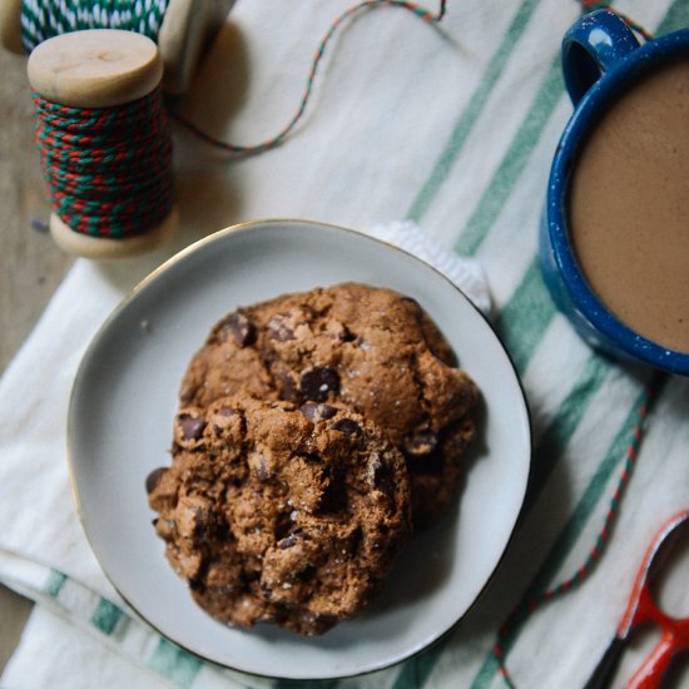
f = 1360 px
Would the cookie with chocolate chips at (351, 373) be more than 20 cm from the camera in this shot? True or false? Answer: True.
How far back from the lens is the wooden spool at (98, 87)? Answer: Around 41.9 cm.
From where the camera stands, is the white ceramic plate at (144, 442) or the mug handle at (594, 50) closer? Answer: The mug handle.
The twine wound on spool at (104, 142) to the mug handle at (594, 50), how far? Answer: Around 15.5 cm.
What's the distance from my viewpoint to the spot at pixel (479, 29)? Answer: Around 47.2 cm.
